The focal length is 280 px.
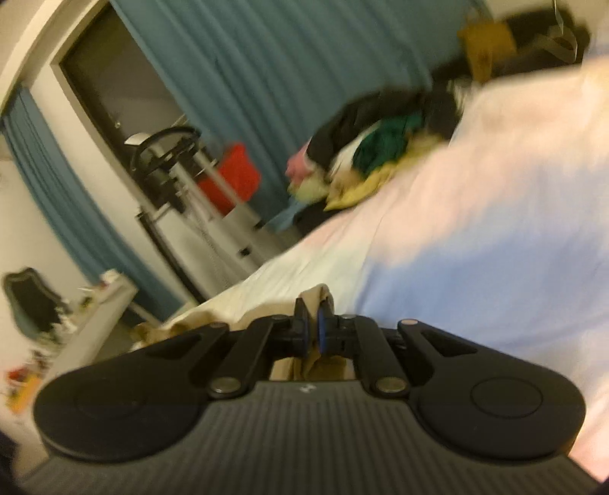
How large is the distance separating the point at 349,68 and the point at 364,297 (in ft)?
3.808

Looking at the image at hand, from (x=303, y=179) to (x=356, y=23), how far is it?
775 mm

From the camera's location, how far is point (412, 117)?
2.904 feet

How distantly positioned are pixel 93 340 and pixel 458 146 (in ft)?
5.657

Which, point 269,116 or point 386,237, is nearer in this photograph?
point 386,237

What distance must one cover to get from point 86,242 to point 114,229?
11.17 inches

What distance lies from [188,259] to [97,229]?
726 millimetres

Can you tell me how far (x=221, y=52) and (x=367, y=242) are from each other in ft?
4.077

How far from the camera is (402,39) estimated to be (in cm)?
101.6

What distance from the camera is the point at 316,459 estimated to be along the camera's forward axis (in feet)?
0.133

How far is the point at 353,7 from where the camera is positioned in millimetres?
947

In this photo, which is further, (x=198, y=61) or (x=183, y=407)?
(x=198, y=61)

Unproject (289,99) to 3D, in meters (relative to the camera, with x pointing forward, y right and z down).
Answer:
(1.156, -0.092, -0.624)

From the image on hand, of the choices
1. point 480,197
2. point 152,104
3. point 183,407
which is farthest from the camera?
point 152,104

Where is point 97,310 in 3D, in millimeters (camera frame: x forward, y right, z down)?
(1277, -1247, 416)

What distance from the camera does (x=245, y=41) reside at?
103.2 centimetres

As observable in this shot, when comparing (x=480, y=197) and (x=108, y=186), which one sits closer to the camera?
(x=480, y=197)

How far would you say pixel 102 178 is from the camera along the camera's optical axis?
1.494 meters

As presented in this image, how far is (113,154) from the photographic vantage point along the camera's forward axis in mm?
1463

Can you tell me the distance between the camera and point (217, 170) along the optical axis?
3.310 feet

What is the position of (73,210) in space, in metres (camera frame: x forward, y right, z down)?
(1.528, -1.740, -0.214)

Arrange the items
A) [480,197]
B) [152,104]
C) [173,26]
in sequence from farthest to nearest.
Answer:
[152,104]
[173,26]
[480,197]

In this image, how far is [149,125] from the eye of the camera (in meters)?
1.462
